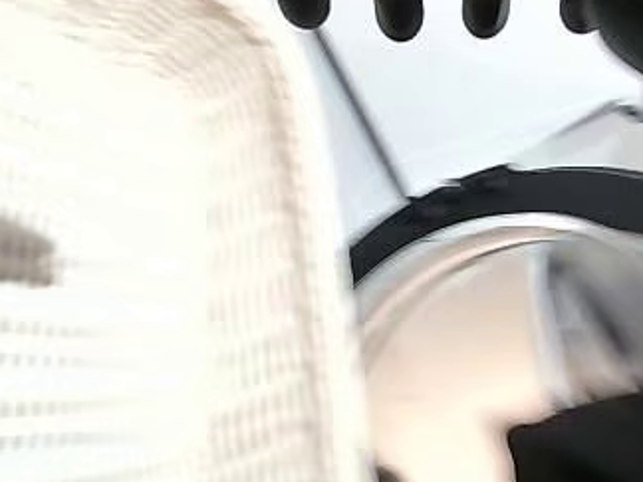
The photo places point [96, 393] at a depth of 0.24 meters.
The z-distance from the camera to point [616, 14] is 0.06 meters.
Relative to the camera, point [118, 223] sits at a depth of 0.27 meters.
The estimated depth of point [102, 16] from the camera is 0.28 meters.
Point [155, 322] appears at a camera distance of 0.27 meters.
As far as I can tell, point [239, 457] is 0.28 meters from the camera.
